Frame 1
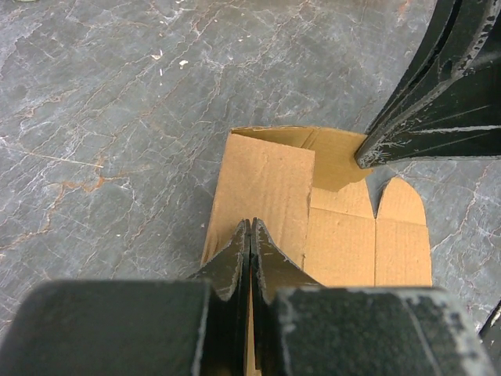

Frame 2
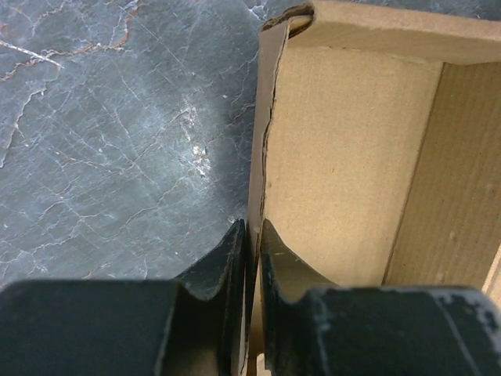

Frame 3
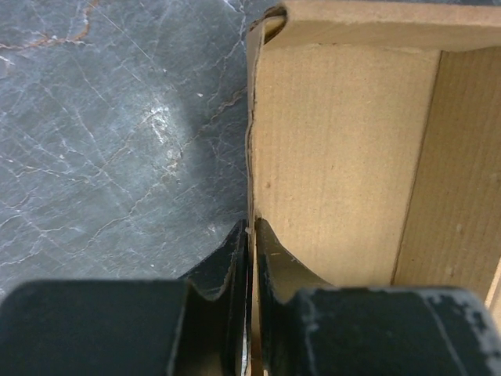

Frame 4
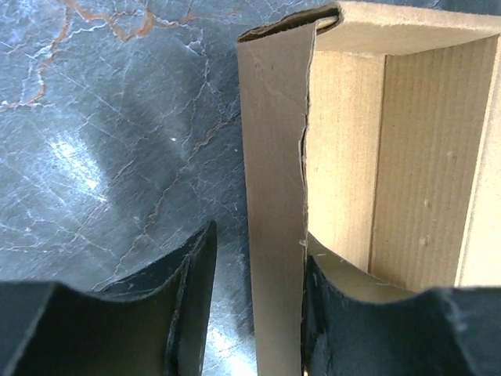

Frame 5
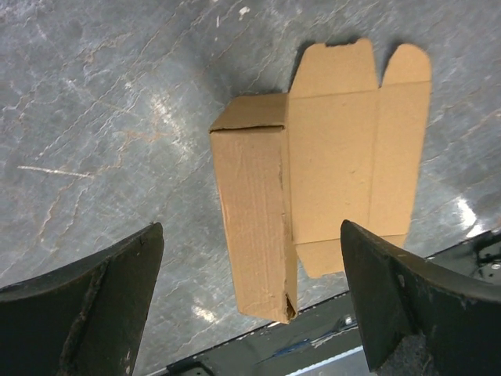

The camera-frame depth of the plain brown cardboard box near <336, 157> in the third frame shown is 15.3 centimetres.
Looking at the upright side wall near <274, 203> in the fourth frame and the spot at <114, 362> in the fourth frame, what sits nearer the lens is the spot at <114, 362> in the fourth frame.
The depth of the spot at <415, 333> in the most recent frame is 8.0 centimetres.
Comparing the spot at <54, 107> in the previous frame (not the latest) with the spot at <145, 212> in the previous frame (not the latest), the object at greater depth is the spot at <145, 212> in the previous frame (not the latest).
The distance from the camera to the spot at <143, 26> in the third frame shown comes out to 12.3 centimetres.
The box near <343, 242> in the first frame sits 25.7 centimetres from the camera.
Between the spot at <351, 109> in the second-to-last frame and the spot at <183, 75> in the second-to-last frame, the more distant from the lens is the spot at <351, 109> in the second-to-last frame.
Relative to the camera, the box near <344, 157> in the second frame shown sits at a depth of 15.8 centimetres.
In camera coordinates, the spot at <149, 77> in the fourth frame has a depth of 12.4 centimetres.
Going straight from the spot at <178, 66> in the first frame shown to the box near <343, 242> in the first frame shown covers 21.7 centimetres.
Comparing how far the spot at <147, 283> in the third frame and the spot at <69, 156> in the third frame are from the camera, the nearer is the spot at <147, 283> in the third frame.
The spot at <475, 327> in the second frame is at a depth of 3.1 centimetres.
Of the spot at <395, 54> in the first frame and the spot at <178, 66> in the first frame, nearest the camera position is the spot at <178, 66> in the first frame.
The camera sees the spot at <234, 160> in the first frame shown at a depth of 16.2 centimetres.
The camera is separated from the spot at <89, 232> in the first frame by 22.6 centimetres.
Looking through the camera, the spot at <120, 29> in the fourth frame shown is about 11.5 centimetres away.
